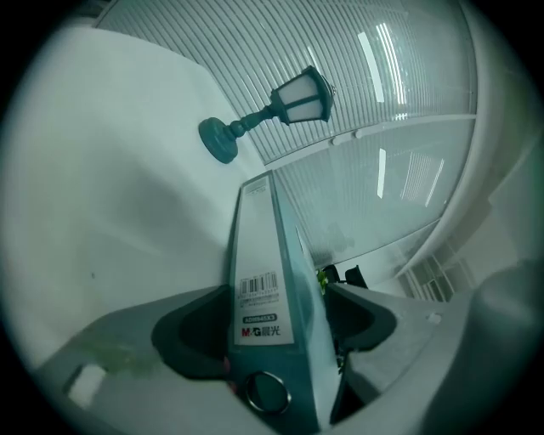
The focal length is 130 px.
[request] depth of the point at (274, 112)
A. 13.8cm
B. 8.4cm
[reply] A. 13.8cm
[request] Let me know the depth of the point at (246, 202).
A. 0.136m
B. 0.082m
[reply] A. 0.136m
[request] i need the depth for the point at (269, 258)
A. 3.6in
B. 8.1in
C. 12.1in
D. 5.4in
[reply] A. 3.6in
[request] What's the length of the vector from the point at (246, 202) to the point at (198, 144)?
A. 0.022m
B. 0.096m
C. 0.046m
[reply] B. 0.096m
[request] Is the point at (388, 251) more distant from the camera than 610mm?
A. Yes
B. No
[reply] A. Yes
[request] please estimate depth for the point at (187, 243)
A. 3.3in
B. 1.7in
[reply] A. 3.3in
